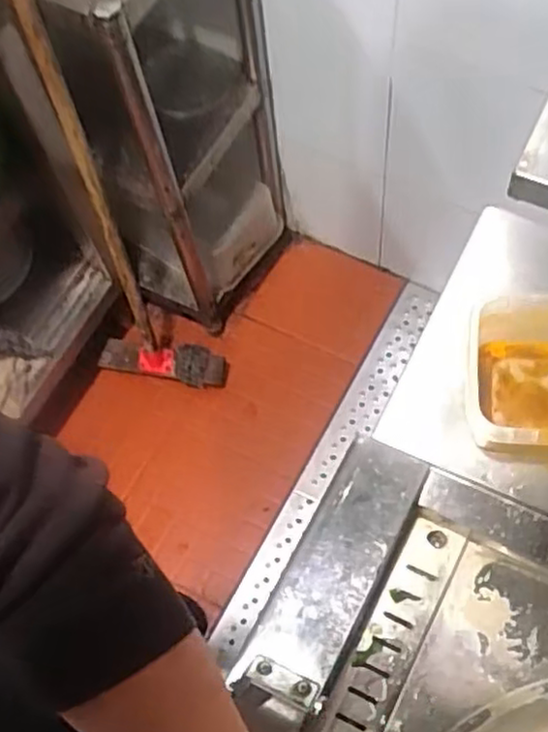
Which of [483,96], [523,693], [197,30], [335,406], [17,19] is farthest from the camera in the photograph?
[335,406]

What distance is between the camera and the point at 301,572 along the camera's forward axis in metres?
0.625

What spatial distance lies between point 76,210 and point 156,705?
3.676 ft

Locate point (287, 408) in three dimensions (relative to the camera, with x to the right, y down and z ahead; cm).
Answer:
(3.1, 9.8, 160.3)

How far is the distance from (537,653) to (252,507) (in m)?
0.943

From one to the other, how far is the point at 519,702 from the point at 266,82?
46.47 inches

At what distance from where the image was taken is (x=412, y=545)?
671 mm

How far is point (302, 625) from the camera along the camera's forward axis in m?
0.605

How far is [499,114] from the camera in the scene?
1.241m

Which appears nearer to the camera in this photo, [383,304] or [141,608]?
[141,608]

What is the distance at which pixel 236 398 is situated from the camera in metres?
1.629

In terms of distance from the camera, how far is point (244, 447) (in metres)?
1.573

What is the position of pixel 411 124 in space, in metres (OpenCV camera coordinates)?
(0.255, -0.434, 1.364)

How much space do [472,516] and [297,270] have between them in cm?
115.8

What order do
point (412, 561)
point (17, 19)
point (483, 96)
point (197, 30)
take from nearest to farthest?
point (412, 561)
point (17, 19)
point (483, 96)
point (197, 30)

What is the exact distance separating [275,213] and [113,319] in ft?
1.415

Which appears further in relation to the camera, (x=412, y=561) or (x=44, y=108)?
(x=44, y=108)

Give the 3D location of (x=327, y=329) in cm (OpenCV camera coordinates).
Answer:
(12.5, -7.8, 166.5)

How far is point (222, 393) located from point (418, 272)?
528 mm

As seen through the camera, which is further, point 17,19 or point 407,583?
point 17,19

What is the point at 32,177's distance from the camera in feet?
4.025

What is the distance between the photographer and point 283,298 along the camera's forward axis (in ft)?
5.578

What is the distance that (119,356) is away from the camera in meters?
1.608
